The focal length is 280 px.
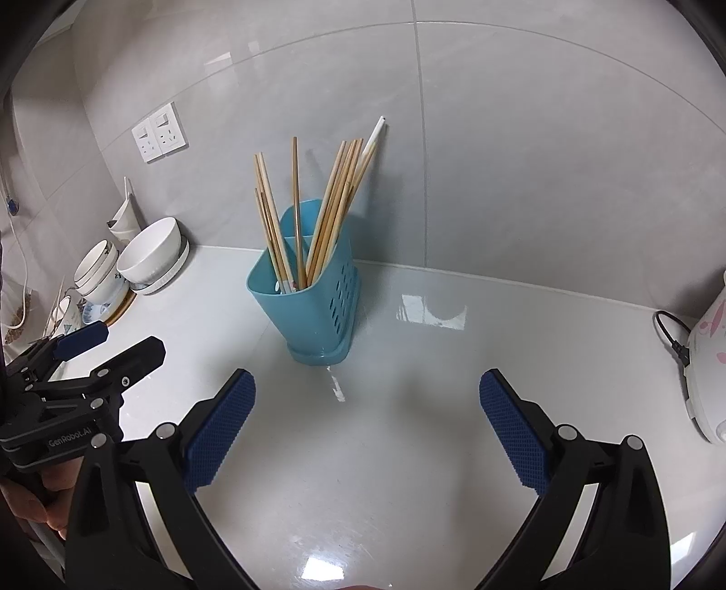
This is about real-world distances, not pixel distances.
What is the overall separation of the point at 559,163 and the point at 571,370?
0.794 feet

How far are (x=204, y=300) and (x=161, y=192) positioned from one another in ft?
0.917

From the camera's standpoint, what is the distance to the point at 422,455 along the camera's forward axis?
9.62 inches

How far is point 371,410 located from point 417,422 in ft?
0.168

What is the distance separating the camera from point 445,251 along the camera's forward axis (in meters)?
0.370

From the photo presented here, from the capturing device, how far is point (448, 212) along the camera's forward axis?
323 mm

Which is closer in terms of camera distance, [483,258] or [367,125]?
[367,125]

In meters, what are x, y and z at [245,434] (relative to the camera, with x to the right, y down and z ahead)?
(-0.145, 0.159, 0.276)

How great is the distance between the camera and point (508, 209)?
0.290 meters

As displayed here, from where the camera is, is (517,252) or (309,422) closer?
(309,422)

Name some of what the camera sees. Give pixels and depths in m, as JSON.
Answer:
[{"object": "white chopstick", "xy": [379, 128], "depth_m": 0.258}, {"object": "grey tiled wall", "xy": [522, 159], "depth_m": 0.238}]

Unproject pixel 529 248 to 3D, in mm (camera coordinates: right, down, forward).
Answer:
(208, -65, 317)

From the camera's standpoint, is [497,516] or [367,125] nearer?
[497,516]

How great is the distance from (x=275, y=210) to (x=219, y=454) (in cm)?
27.1

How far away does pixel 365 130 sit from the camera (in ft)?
0.897

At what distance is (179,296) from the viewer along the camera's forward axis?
1.482 ft

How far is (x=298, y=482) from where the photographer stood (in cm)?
23.7

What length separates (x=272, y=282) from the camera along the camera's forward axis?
0.294 meters
